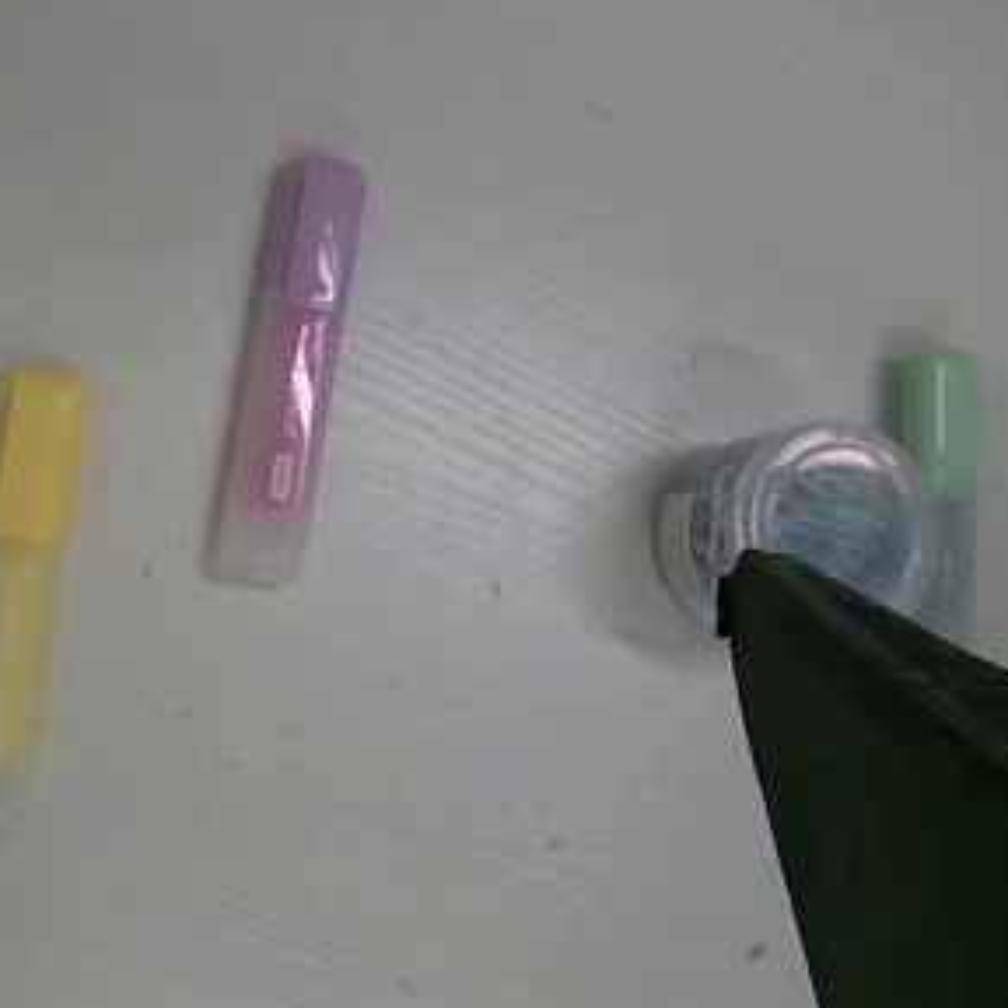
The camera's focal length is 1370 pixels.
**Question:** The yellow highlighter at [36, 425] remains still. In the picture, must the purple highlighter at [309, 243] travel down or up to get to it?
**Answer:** down

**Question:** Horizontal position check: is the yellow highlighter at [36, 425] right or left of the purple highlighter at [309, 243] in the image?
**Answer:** left

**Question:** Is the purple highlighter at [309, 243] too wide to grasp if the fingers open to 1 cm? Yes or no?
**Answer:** Yes

